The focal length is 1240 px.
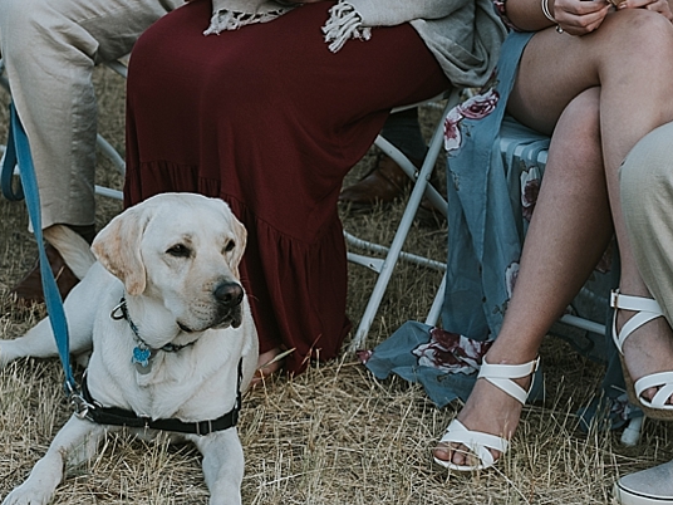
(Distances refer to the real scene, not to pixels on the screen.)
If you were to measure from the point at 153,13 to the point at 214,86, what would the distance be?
2.18 feet

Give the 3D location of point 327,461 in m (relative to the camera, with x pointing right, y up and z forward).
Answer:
(-0.02, -0.49, 2.89)

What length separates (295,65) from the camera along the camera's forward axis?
10.3ft

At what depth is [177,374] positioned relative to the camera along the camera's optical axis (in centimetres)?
276

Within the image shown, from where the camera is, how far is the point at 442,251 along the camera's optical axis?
4.18m

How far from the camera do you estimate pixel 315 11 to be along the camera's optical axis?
326cm

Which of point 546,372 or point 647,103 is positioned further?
point 546,372

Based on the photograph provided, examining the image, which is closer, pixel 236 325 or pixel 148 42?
pixel 236 325

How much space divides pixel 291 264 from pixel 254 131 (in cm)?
37

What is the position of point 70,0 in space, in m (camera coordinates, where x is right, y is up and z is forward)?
(-0.73, 0.70, 3.38)

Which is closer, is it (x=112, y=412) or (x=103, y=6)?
(x=112, y=412)

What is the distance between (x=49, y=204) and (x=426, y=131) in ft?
7.02

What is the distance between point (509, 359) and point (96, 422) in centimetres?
96

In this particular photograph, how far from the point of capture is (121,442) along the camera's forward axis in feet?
9.56

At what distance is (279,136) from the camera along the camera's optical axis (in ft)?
10.2

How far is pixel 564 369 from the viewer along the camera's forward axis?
3399 millimetres

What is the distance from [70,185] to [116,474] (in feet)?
3.43

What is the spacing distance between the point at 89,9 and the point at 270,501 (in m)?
1.52

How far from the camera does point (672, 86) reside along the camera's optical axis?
2.73m

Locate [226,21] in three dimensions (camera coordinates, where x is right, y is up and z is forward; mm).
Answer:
(-290, 609, 3259)

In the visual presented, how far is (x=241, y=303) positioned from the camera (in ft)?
8.96
